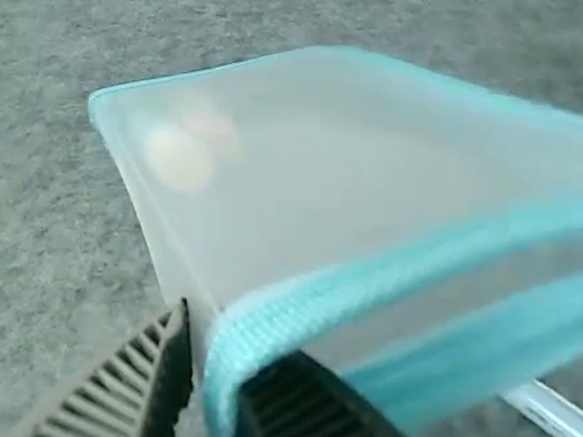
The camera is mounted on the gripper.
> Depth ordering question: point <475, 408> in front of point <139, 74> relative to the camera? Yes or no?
Yes.
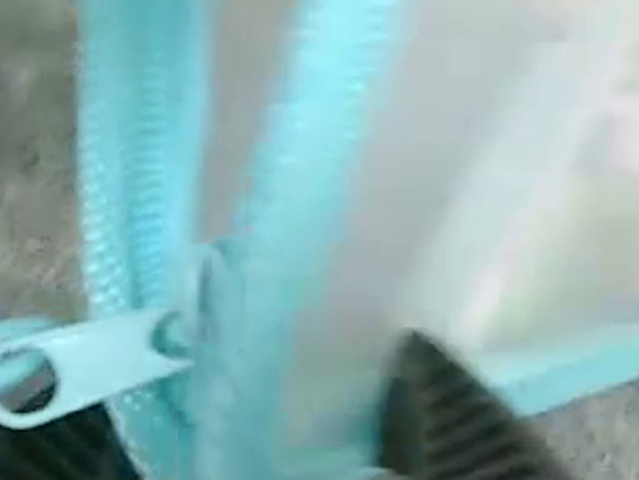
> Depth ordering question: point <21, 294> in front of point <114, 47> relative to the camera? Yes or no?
No.
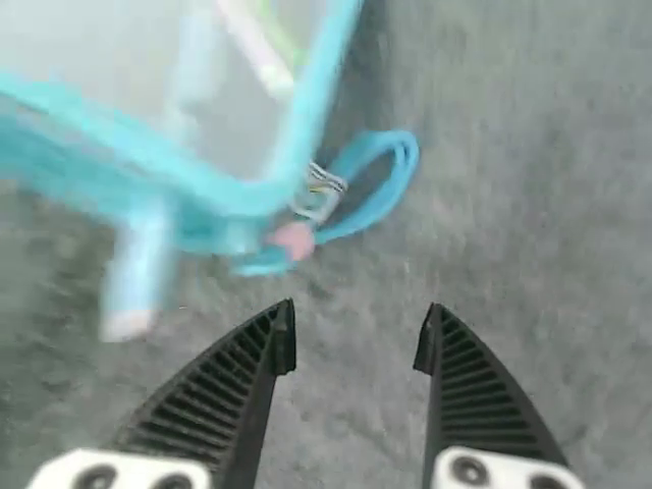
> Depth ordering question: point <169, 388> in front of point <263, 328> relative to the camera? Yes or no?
Yes.
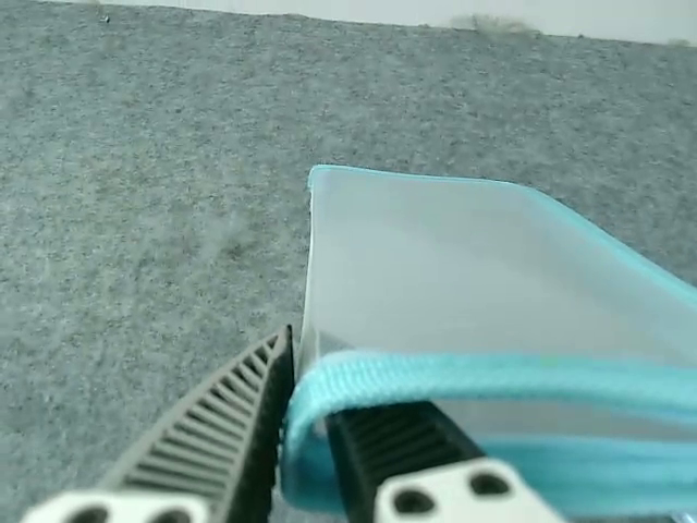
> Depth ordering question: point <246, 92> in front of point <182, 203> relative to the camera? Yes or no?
No.
